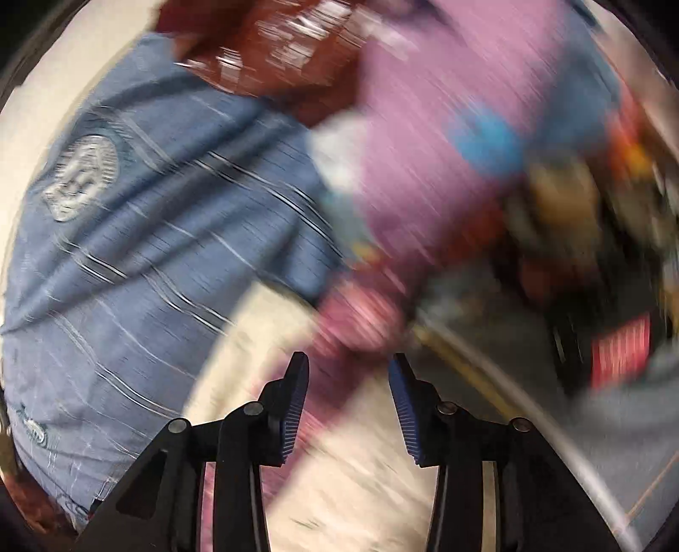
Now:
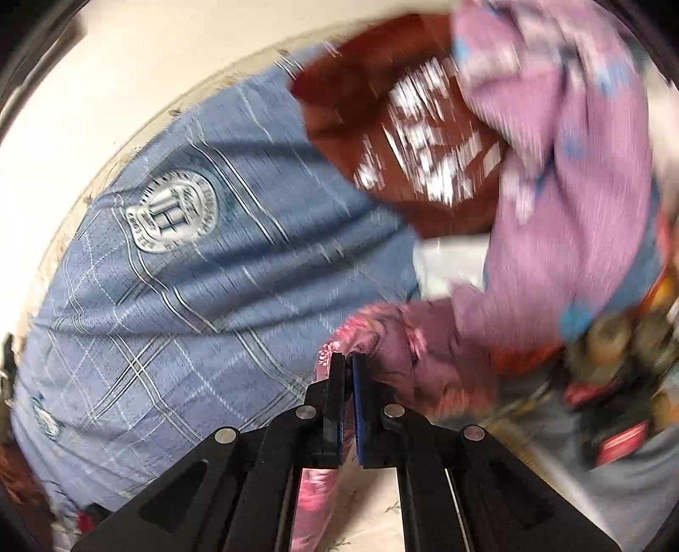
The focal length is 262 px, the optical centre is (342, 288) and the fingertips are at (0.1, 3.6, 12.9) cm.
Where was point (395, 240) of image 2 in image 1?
[287, 140]
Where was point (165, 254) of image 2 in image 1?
[77, 218]
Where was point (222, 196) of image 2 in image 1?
[119, 147]
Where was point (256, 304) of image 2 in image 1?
[152, 238]
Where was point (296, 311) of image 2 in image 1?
[191, 235]
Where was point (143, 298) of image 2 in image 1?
[64, 266]
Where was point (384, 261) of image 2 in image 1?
[278, 162]
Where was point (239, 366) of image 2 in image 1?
[152, 309]
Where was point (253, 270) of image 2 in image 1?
[140, 204]
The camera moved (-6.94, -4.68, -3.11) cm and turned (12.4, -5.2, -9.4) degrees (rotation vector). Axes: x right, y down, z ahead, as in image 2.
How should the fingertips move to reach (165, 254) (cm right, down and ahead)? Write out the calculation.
In image 1: (77, 218)
Lens distortion: too large to triangulate
Estimated depth ≈ 23.8 cm
Right of the camera ≈ -19.5 cm
Down from the camera ≈ -3.7 cm
Offset = (right, down, depth) - fingertips = (-19.5, -3.7, 23.8) - (0.1, 3.6, 12.9) = (-19.6, -7.3, 10.9) cm
Is that point where the fingertips would close? no
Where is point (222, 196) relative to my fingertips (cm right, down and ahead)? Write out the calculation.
In image 1: (119, 147)
Lens distortion: too large to triangulate
Estimated depth ≈ 25.2 cm
Right of the camera ≈ -13.1 cm
Down from the camera ≈ -10.1 cm
Offset = (right, down, depth) - fingertips = (-13.1, -10.1, 25.2) - (0.1, 3.6, 12.9) = (-13.2, -13.7, 12.3) cm
Is that point where the fingertips would close? no
